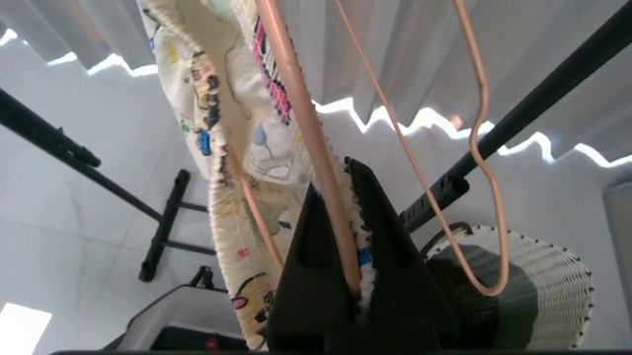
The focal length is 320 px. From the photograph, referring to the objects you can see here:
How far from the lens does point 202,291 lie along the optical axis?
82.0cm

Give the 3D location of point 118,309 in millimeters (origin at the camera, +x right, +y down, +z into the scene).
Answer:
(-644, 433, 1039)

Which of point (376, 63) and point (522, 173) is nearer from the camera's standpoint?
point (376, 63)

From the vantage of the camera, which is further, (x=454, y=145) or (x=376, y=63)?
(x=454, y=145)

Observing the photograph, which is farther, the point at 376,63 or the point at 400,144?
the point at 400,144

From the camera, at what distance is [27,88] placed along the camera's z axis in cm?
131.6

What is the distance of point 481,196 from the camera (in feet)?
4.06

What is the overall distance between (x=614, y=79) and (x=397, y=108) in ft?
2.12

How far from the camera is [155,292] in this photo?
1.06m

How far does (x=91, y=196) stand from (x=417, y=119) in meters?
1.29

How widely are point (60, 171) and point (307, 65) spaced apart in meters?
1.01

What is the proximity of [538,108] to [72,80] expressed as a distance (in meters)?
1.65

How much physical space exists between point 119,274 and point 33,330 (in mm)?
293

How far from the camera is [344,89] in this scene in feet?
4.14

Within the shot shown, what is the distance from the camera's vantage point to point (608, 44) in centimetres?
21.5

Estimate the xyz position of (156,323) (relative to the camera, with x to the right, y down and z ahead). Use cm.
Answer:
(-40.0, 37.0, 80.0)

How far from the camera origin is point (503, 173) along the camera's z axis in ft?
4.17

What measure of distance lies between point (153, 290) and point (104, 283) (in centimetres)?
17.0

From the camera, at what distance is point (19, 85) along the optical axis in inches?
51.98

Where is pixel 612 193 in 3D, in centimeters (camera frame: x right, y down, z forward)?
(116.4, 6.4, 124.1)

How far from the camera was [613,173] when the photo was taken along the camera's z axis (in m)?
1.27
